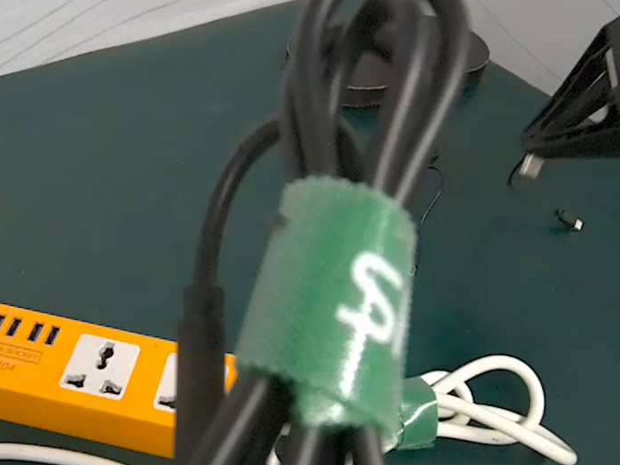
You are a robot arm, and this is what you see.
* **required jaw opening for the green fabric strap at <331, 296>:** 0.019 metres.
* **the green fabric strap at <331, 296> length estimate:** 0.027 metres.
